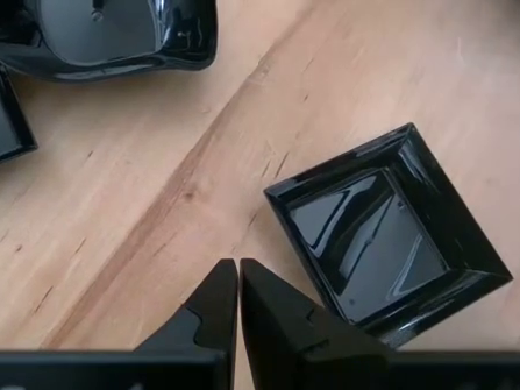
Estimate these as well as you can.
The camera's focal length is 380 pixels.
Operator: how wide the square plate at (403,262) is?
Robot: The breadth of the square plate at (403,262) is about 5.9 cm.
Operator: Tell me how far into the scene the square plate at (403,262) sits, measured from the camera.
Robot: The distance from the camera to the square plate at (403,262) is 13.5 cm.
